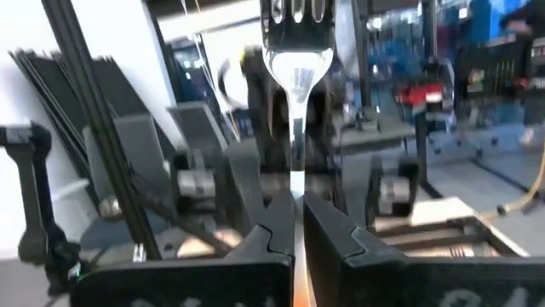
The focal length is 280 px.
Guess how far the fork at (295, 78) is from the lens. Tell me briefly.
The camera sees the fork at (295, 78) at a depth of 0.10 m.
Camera distance of pixel (470, 30)? Tell me briefly.
Pixel (470, 30) appears at a camera distance of 3.12 m.
Looking at this photo, is pixel (483, 233) or pixel (394, 37) farther from where the picture was taken? Tell me briefly.
In this photo, of pixel (483, 233) and pixel (394, 37), the more distant one is pixel (394, 37).
The fork at (295, 78) from pixel (110, 27), distance? Tell me briefly.
Measured point to point, the fork at (295, 78) and pixel (110, 27) are 3.59 m apart.
pixel (110, 27) further than 7.3 m from cam
Answer yes or no.
No.
How far is pixel (37, 17) from where the picture was taken? Tell me briefly.
Seen from the camera, pixel (37, 17) lies at a depth of 2.38 m.
2 m: is pixel (123, 107) farther than that from the camera? Answer yes or no.
Yes.
